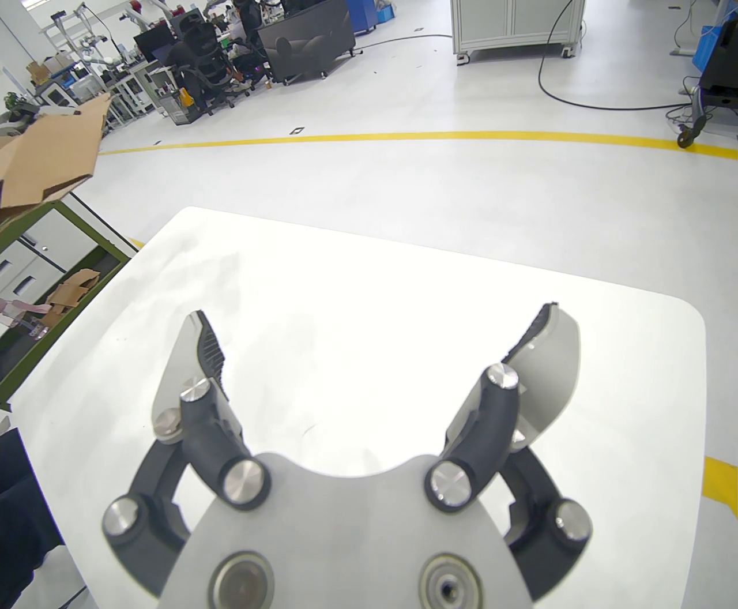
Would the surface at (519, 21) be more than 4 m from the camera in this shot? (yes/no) No.
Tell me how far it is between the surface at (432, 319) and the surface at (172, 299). 0.49 m.
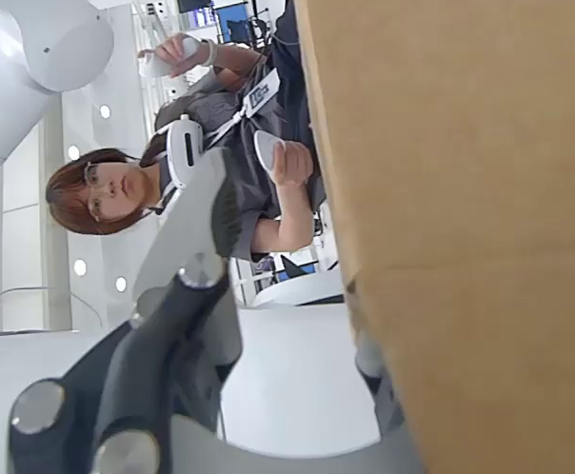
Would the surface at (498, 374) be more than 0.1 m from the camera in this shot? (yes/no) No.
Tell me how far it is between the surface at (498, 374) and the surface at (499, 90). 0.04 m.
